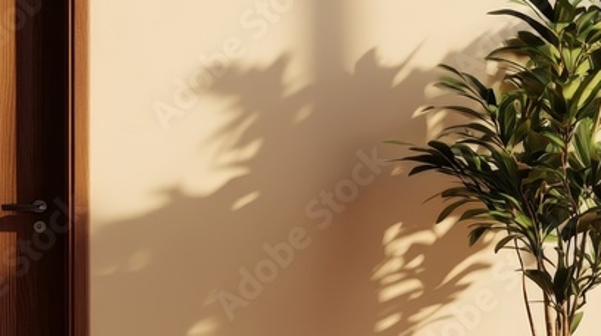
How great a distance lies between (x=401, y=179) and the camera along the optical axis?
4.28 metres

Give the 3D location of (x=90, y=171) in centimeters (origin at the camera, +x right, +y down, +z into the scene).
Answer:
(-66, 1, 417)

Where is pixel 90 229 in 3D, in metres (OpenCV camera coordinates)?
(-0.66, 0.19, 4.16)

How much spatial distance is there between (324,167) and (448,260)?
19.1 inches

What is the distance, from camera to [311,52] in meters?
4.28

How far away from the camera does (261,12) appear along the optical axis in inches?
168

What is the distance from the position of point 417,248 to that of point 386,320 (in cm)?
25

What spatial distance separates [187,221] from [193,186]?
4.4 inches

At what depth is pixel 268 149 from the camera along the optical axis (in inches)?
167

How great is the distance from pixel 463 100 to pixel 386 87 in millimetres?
246

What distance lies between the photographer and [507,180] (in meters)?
3.92

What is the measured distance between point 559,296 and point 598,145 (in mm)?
446

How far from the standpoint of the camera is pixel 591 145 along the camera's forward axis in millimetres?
3927

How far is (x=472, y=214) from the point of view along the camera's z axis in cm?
401

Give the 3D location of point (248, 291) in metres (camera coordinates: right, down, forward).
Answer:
(-0.16, 0.39, 4.22)

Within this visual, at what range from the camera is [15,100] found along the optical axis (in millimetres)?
4251

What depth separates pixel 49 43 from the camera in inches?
168

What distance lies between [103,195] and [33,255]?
0.31 m
